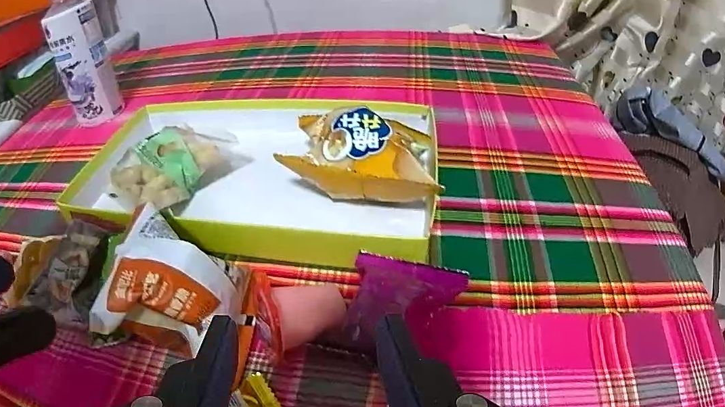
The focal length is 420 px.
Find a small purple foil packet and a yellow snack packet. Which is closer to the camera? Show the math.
Small purple foil packet: pixel (401, 287), depth ≈ 19.8 cm
Yellow snack packet: pixel (363, 156), depth ≈ 24.9 cm
Compare the depths: 19.8 < 24.9
Closer: small purple foil packet
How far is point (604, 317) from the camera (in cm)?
19.8
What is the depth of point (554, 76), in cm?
43.2
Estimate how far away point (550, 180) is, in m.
0.292
